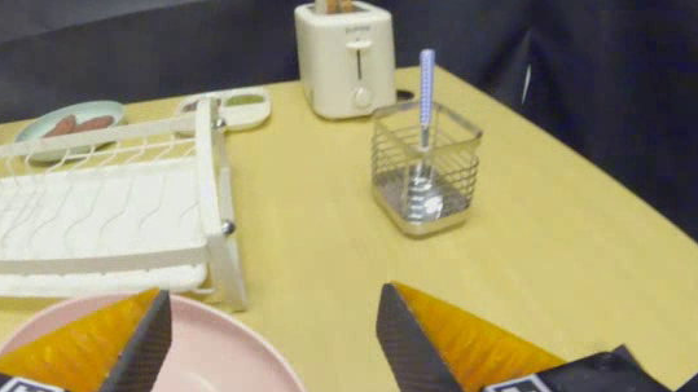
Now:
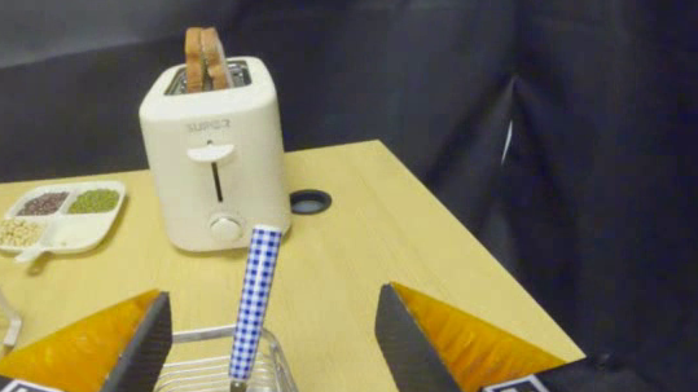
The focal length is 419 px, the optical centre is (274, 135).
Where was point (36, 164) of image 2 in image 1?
[164, 90]
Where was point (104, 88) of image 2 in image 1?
[227, 28]
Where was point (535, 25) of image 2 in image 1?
out of view
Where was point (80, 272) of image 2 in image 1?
[254, 141]
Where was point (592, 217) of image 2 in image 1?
[594, 131]
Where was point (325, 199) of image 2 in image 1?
[411, 94]
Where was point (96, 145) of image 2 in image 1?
[224, 70]
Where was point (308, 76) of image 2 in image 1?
hidden
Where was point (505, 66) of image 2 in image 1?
[523, 21]
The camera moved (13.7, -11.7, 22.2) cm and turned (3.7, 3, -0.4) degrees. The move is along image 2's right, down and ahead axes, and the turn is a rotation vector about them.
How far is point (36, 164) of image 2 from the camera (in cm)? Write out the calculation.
Match in image 1: (164, 90)
Lens distortion: too large to triangulate
Estimated depth ≈ 65.3 cm
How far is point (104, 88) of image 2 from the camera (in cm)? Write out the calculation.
Match in image 1: (227, 28)
Lens distortion: too large to triangulate
Estimated depth ≈ 63.4 cm
